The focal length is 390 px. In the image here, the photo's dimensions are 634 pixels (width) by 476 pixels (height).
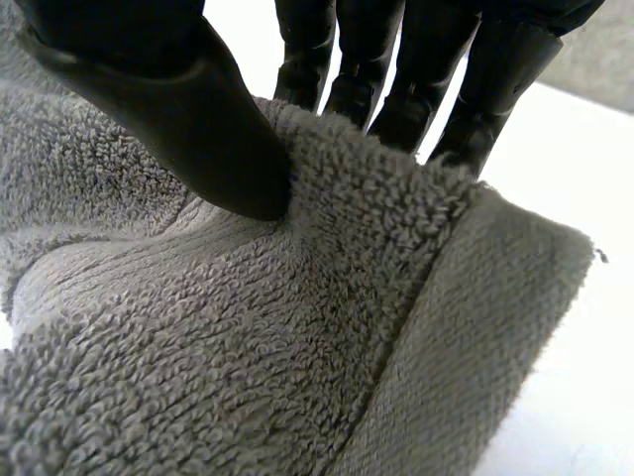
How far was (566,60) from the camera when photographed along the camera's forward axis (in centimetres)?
51.0

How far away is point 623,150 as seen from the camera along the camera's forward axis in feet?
1.386

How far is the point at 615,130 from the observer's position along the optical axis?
0.452 meters
